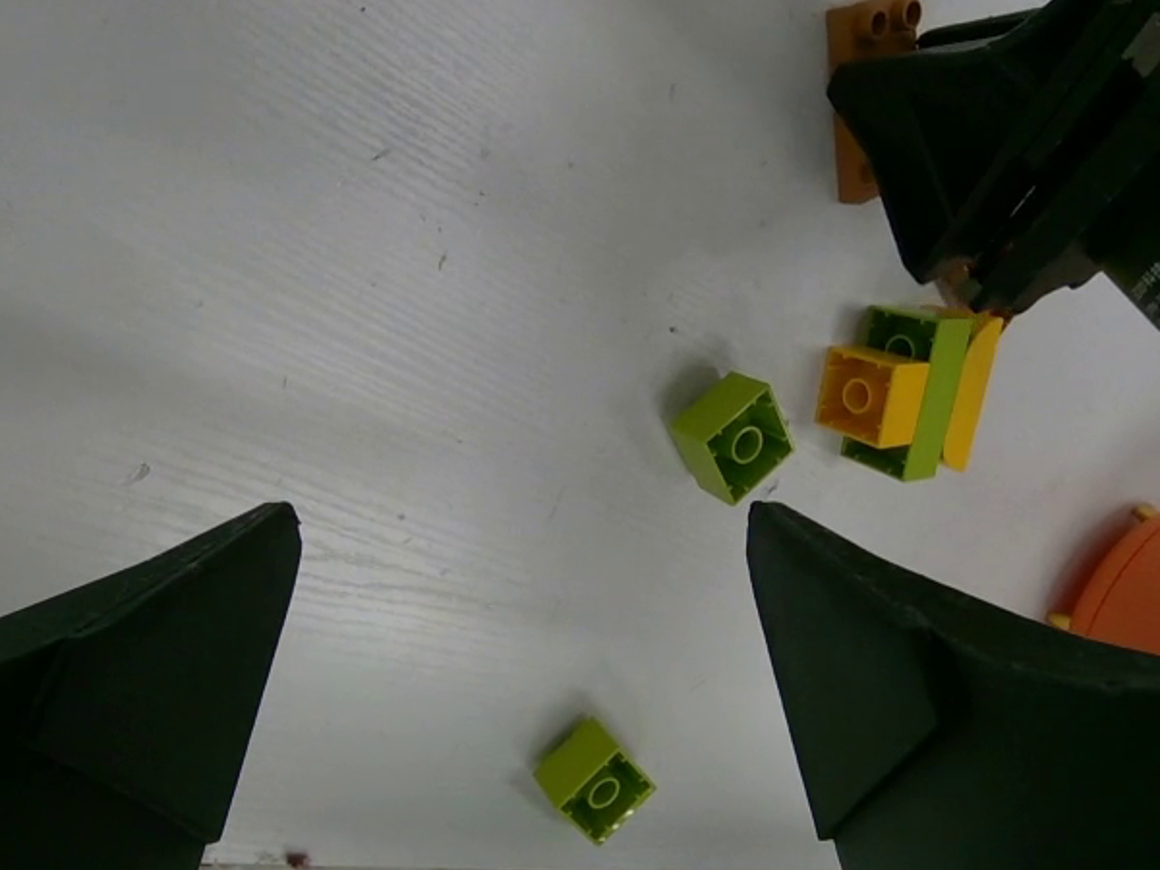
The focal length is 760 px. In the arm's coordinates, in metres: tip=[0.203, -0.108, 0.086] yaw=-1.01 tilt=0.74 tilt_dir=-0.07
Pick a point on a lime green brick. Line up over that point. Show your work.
Lime green brick: at (913, 333)
Spot straight below the gripper: (394, 418)
Error right in the image ≈ 0.194 m
Error up in the image ≈ 0.010 m
Image right, in the arm's axes = (cos(yaw), sin(yaw)) = (cos(-1.01), sin(-1.01)) = (0.532, -0.847)
Image up, in the arm's axes = (-sin(yaw), cos(yaw)) = (0.847, 0.532)
Move = error right × image right + error up × image up = 0.194 × (0.532, -0.847) + 0.010 × (0.847, 0.532) = (0.112, -0.159) m
New position = tip + move = (0.203, -0.108) + (0.112, -0.159) = (0.315, -0.267) m
Length of the move = √(0.112² + (-0.159)²) = 0.194 m
Lined up before the move (within 0.02 m)? 0.194 ≥ 0.02, so no
